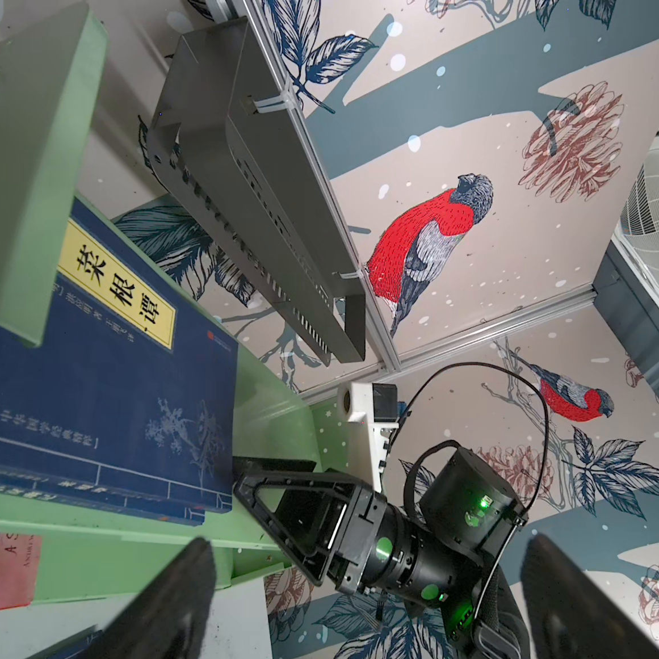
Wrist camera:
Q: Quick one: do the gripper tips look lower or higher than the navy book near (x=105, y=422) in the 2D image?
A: Lower.
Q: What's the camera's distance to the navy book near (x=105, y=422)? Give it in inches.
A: Roughly 7.5 inches.
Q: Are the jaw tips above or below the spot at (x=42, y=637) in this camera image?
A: Above.
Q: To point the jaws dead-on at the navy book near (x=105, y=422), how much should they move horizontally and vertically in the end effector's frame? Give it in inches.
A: Left 5.1 inches, down 1.4 inches.
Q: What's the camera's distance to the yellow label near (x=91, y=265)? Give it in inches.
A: Roughly 8.0 inches.
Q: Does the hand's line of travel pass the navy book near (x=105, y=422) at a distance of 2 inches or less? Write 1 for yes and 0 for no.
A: 0
